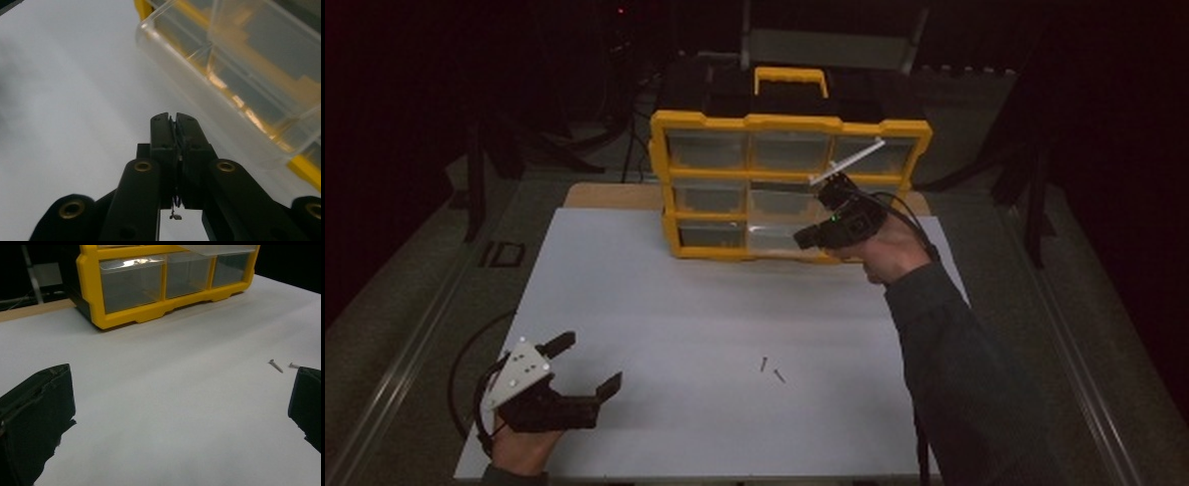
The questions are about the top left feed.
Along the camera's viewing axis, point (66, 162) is 0.319m out.
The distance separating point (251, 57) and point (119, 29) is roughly 0.259m.
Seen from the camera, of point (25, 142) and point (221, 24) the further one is point (25, 142).
